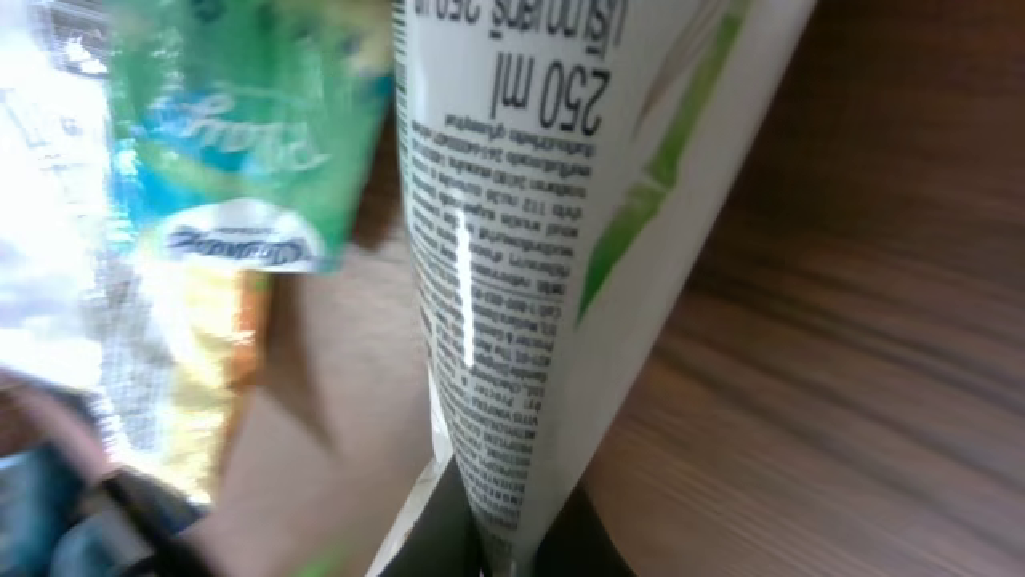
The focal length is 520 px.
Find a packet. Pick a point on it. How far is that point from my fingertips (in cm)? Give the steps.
Where the fingertips would meet: at (506, 477), depth ≈ 9.5 cm
Packet: at (250, 79), depth ≈ 10.9 cm
Ahead = object depth - fingertip depth = 10.9 - 9.5 = 1.4 cm
Right of the fingertips ≈ -5.4 cm
Down from the fingertips ≈ -7.9 cm
Total distance = √(ahead² + right² + down²) = √(1.4² + (-5.4)² + (-7.9)²) = 9.7 cm
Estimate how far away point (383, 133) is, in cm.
12.4
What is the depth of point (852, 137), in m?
0.07
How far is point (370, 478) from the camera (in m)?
0.18
